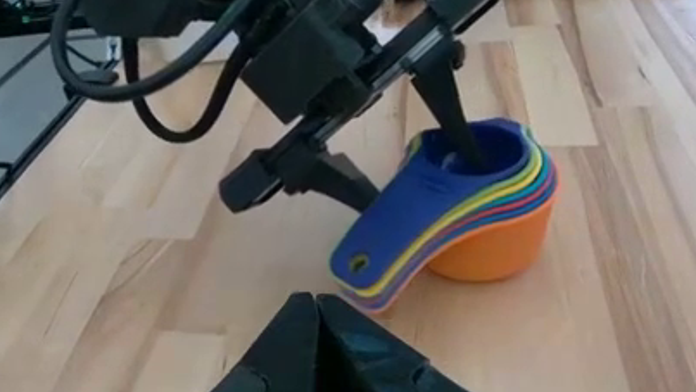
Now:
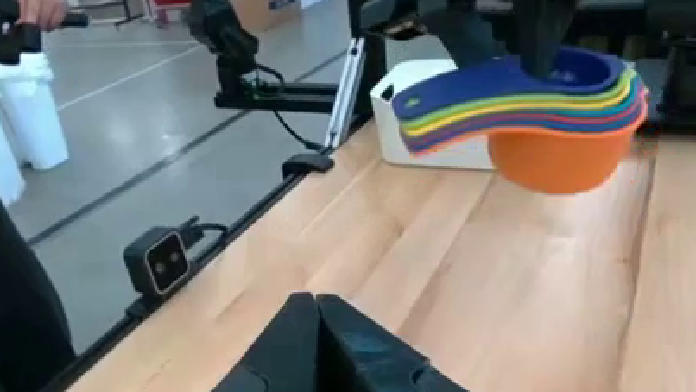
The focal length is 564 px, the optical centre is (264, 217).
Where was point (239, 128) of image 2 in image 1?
[39, 64]
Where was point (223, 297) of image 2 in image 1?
[16, 236]
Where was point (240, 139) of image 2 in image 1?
[43, 74]
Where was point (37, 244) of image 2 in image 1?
out of view
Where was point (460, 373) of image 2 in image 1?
[260, 250]
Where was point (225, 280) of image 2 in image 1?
[18, 218]
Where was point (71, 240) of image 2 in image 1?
out of view
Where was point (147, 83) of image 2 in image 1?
out of view
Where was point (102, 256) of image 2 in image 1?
out of view
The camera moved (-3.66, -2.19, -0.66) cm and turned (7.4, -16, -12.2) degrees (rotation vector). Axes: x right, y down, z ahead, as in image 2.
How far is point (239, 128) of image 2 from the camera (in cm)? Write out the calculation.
Match in image 1: (39, 64)
Lens distortion: small
Corrected for the turn = (39, 64) rotated by (-7.4, 16, 12.2) degrees = (236, 122)
Parallax in y = 122 − 128 = -6 px, too small to triangulate
Depth by eye ≈ 315.3 cm
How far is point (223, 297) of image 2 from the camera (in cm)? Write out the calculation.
Match in image 1: (16, 236)
Lens distortion: small
Corrected for the turn = (16, 236) rotated by (-7.4, 16, 12.2) degrees = (179, 272)
Parallax in x = 179 − 223 = -44 px
Pixels from centre = 179 − 264 = -85 px
Depth = (focal length × move right − pixels from centre × move ahead) / parallax = (564 × (-3.66) − (-85) × (-0.66)) / (-44) = (-2064.24 − 56.1) / (-44) = -2120.34 / (-44) = 48.2 cm
